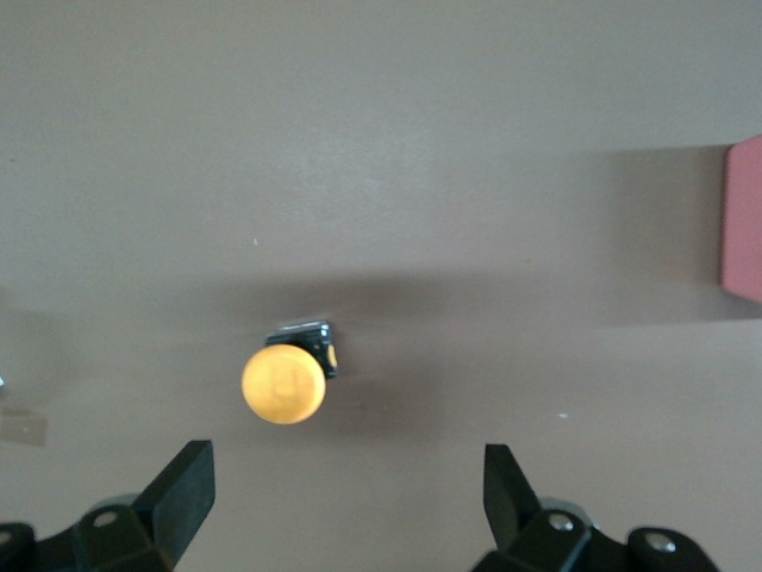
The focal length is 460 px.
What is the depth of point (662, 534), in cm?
9.7
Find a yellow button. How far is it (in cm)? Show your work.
Pixel: (283, 380)
Endpoints: (242, 384), (324, 384)
Span in the image = 324 - 242 = 82 px
Real span ≈ 3.9 cm
Depth = focal length · real span / span in the image = 460 · 3.9 / 82 = 21.9 cm
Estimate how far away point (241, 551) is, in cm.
31.1
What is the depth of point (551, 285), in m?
0.294
